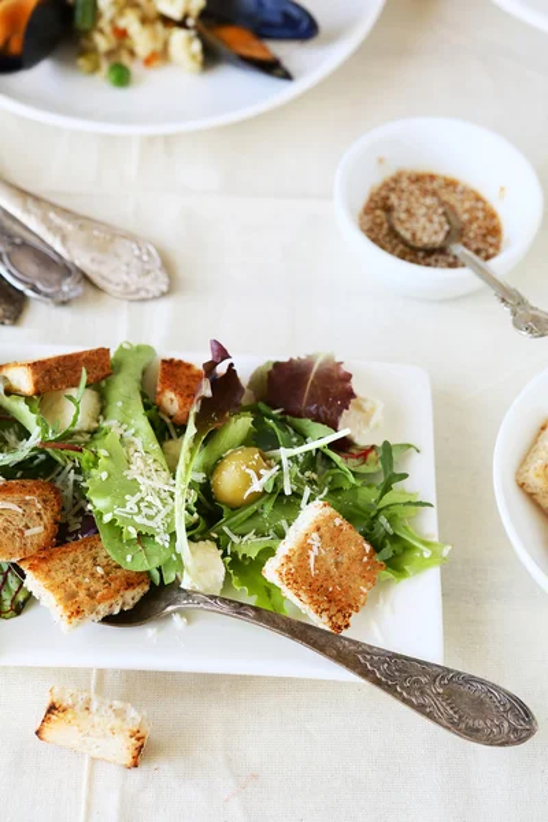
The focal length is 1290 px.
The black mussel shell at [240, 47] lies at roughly 577 millimetres from the camera.
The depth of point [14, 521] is 438 millimetres.
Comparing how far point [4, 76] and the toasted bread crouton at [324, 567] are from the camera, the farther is point [4, 76].
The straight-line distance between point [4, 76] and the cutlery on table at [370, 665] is 311 millimetres.
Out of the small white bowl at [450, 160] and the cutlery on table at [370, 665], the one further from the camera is the small white bowl.
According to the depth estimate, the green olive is 456 millimetres from the camera.
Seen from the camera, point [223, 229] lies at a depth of 570 millimetres.
